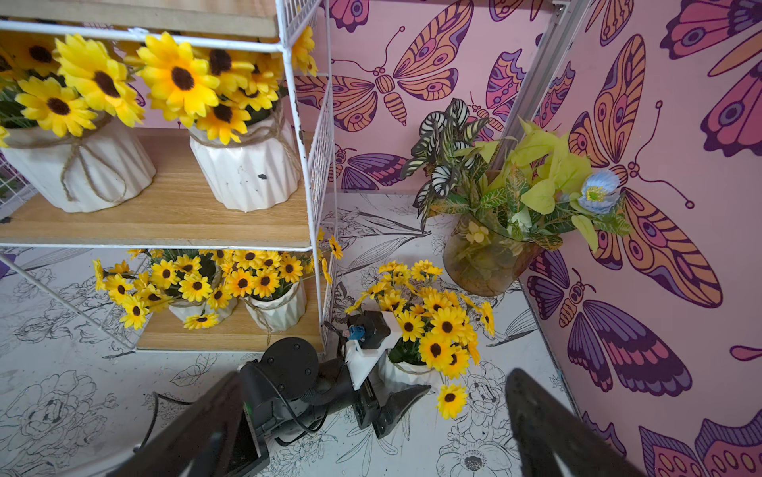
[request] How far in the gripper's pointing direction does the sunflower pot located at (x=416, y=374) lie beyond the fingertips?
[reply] Around 17.4 cm to go.
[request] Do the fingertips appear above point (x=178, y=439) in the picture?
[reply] Yes.
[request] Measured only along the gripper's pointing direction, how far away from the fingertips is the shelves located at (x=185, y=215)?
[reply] The shelves located at (x=185, y=215) are 17.8 cm ahead.
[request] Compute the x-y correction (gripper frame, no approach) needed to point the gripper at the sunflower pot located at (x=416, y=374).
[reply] To center the sunflower pot located at (x=416, y=374) on the tool axis, the gripper moves 5.2 cm to the right and 22.0 cm down.
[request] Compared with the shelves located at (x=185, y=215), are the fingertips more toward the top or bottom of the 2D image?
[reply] The fingertips are nearer the bottom of the 2D image than the shelves located at (x=185, y=215).
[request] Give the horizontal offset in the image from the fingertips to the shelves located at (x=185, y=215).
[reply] Probably 18.7 cm to the left.
